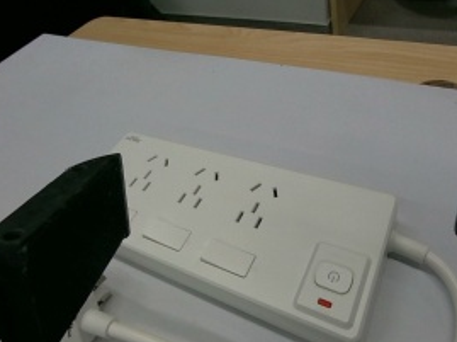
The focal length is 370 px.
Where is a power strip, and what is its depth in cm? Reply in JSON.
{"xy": [265, 235], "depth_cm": 20.9}
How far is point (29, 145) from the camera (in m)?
0.360
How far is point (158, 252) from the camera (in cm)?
21.5
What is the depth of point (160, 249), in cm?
21.7
